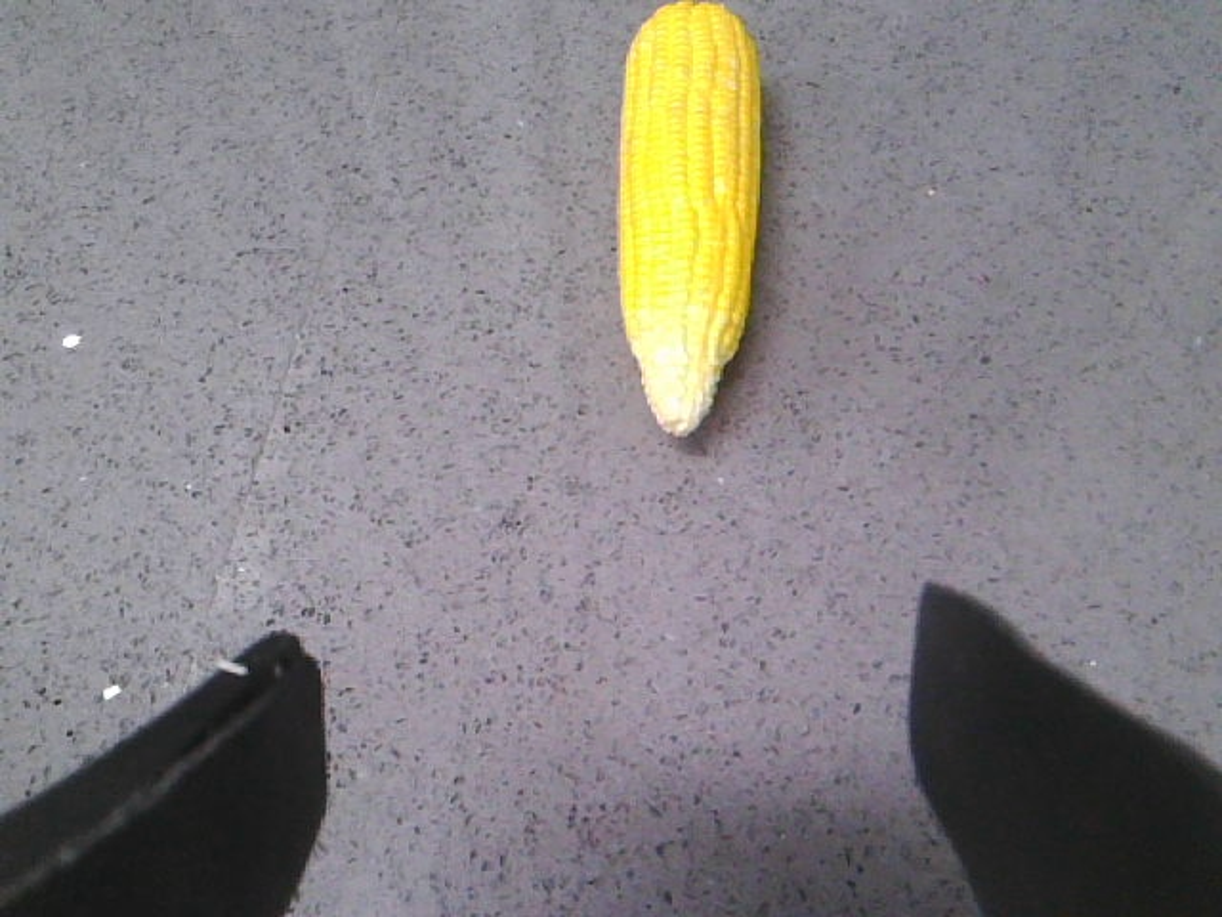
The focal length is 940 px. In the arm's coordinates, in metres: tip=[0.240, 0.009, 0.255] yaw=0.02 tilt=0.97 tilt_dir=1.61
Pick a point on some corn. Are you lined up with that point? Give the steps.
Corn: pixel (690, 128)
Where the gripper would land if lowered straight down: (651, 898)
Gap right in the picture ≈ 0.023 m
Gap up in the picture ≈ 0.228 m
Picture right, in the arm's axes = (cos(yaw), sin(yaw)) = (cos(0.02), sin(0.02)) = (1.000, 0.020)
Picture up, in the arm's axes = (-sin(yaw), cos(yaw)) = (-0.020, 1.000)
Move = gap right × picture right + gap up × picture up = 0.023 × (1.000, 0.020) + 0.228 × (-0.020, 1.000) = (0.018, 0.228) m
New position = tip + move = (0.240, 0.009) + (0.018, 0.228) = (0.258, 0.237) m
Distance to move = √(0.018² + 0.228²) = 0.229 m
Lined up (within 0.02 m)? 0.229 ≥ 0.02, so no
